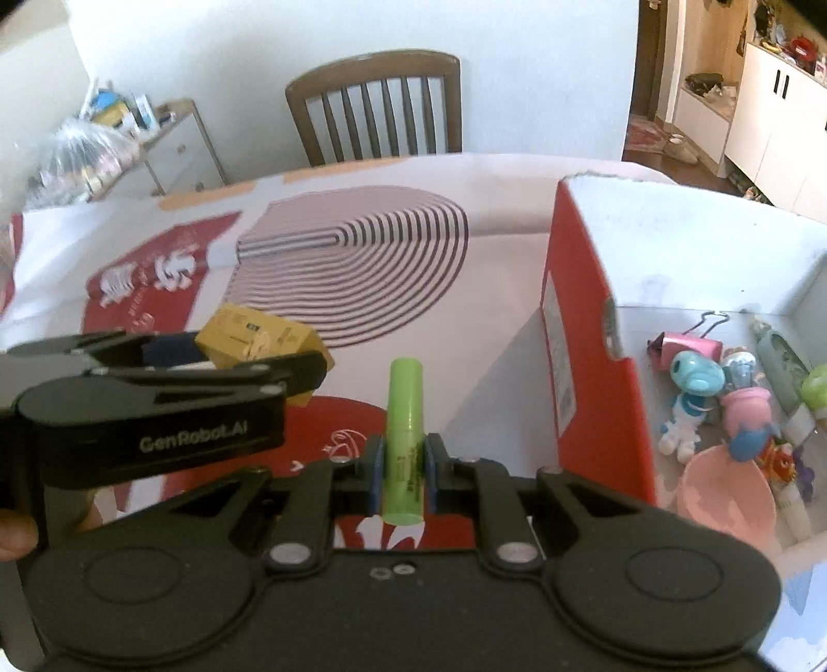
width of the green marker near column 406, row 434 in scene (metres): 0.013
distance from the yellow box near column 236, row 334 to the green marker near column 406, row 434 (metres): 0.105
